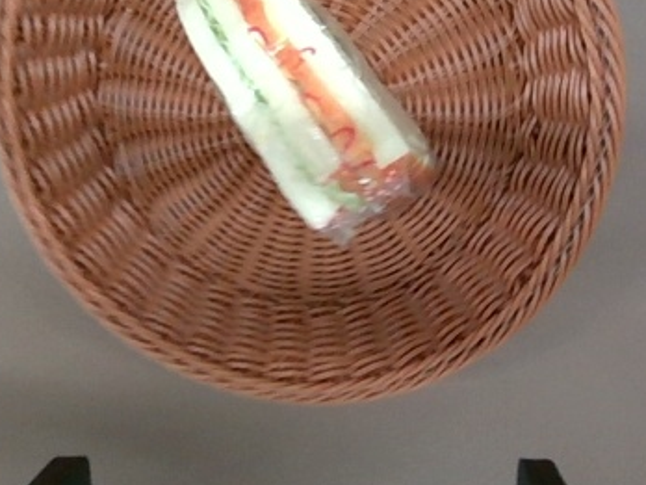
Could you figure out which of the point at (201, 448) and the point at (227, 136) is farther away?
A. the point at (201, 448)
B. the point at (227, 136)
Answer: A
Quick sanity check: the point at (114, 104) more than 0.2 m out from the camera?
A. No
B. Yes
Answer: B
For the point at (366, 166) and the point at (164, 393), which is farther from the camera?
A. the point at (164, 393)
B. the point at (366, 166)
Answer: A
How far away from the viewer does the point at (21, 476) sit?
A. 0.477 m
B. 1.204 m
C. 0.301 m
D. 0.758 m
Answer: A
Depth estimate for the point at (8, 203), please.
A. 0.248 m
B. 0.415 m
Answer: B
